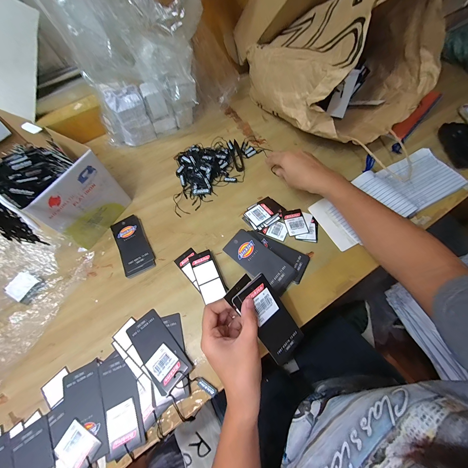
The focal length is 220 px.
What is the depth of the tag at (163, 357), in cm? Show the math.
Endpoints: (136, 321), (178, 383)
True span ≈ 10.8 cm
Span in the image = √((178 − 136)² + (383 − 321)²) = 75 px
Distance = focal length × true span ÷ span in the image = 220 × 10.8 ÷ 75 = 31.7 cm
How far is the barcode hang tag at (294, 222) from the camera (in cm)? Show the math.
Endpoints: (291, 210), (300, 235)
True span ≈ 4.7 cm
Span in the image = √((300 − 291)² + (235 − 210)²) = 27 px
Distance = focal length × true span ÷ span in the image = 220 × 4.7 ÷ 27 = 38.3 cm
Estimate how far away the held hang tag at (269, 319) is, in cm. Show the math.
Endpoints: (234, 286), (292, 358)
True span ≈ 11.1 cm
Span in the image = √((292 − 234)² + (358 − 286)²) = 92 px
Distance = focal length × true span ÷ span in the image = 220 × 11.1 ÷ 92 = 26.5 cm
